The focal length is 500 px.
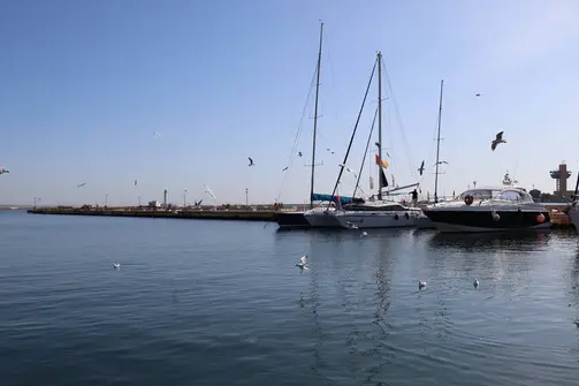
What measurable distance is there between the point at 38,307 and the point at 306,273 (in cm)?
1252

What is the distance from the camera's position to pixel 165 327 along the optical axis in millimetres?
13539

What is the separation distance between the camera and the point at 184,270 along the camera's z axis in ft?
86.1

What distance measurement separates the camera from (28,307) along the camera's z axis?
54.0 feet

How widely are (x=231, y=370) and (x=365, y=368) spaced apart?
8.89ft

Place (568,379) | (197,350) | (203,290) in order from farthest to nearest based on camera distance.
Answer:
1. (203,290)
2. (197,350)
3. (568,379)

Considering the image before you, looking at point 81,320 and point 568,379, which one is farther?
point 81,320

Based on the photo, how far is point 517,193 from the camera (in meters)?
61.4

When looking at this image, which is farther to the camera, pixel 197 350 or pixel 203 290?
pixel 203 290

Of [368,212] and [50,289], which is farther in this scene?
[368,212]

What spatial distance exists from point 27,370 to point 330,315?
851cm

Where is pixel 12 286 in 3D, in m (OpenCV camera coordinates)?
(-11.97, 4.03, 21.05)

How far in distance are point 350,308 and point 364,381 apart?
22.9 ft

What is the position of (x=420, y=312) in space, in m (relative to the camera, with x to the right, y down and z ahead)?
(4.07, 3.73, 15.69)

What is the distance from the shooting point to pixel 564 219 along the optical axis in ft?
219

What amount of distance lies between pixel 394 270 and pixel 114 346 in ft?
57.3

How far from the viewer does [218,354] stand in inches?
437

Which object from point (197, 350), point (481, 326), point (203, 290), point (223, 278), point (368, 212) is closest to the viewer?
point (197, 350)

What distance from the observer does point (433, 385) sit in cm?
918

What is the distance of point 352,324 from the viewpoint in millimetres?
14078

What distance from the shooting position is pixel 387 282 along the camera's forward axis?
2196 cm

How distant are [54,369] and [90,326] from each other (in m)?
3.83

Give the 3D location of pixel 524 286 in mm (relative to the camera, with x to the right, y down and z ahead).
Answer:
(9862, 3937, 21478)
